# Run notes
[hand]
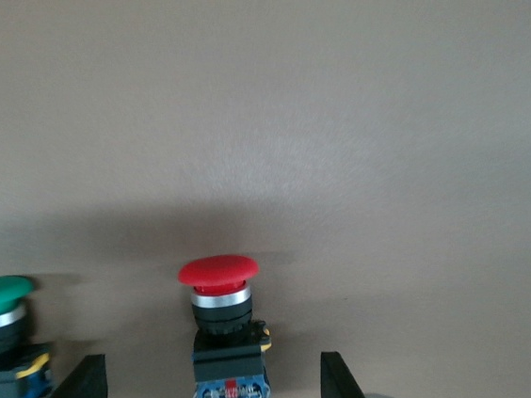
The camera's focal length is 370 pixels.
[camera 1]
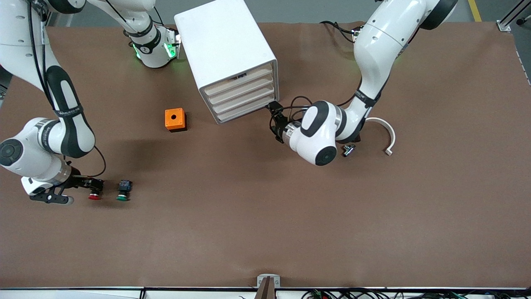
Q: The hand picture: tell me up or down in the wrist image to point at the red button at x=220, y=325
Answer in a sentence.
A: Pointing the TCP at the red button at x=220, y=325 means moving it in the image up.
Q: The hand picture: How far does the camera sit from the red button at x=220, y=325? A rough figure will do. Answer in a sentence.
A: The distance between the lens and the red button at x=220, y=325 is 17 cm.
